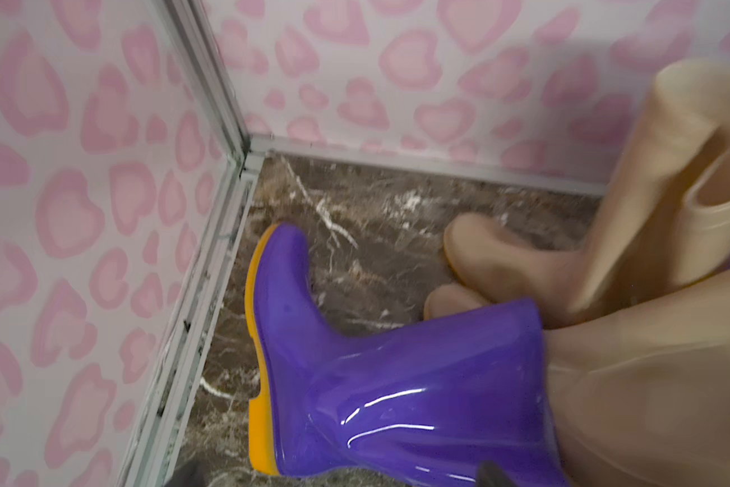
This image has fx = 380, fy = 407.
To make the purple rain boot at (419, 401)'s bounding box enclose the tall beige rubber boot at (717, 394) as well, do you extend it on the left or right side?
right
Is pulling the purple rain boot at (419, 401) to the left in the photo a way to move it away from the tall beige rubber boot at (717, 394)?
yes
